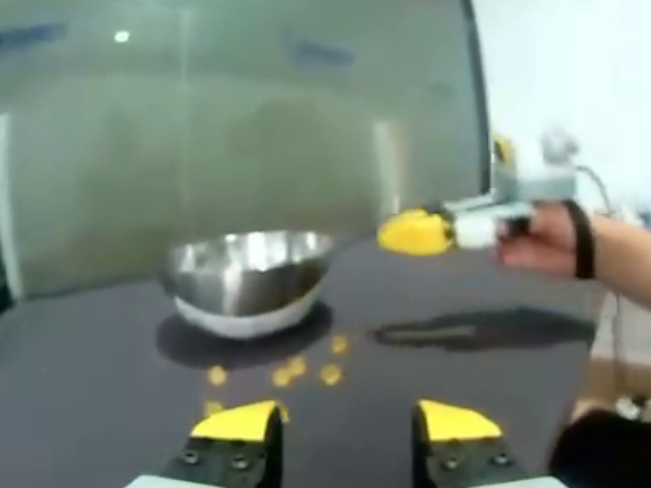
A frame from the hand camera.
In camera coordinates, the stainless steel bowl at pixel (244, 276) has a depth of 27.0 centimeters.
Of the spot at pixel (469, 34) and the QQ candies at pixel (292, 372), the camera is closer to the QQ candies at pixel (292, 372).
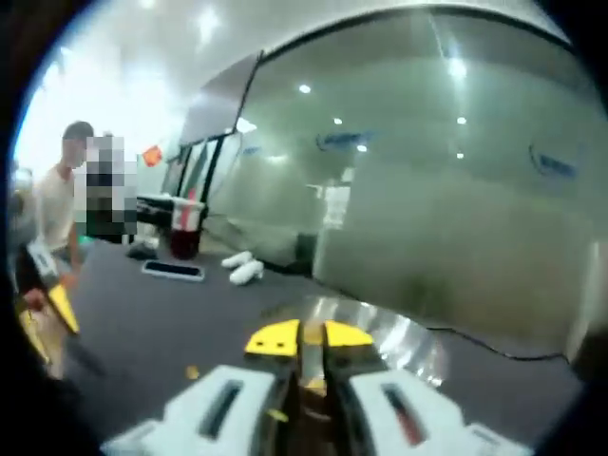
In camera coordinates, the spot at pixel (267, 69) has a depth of 116.0 centimeters.
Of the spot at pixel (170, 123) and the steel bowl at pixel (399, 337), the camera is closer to the steel bowl at pixel (399, 337).
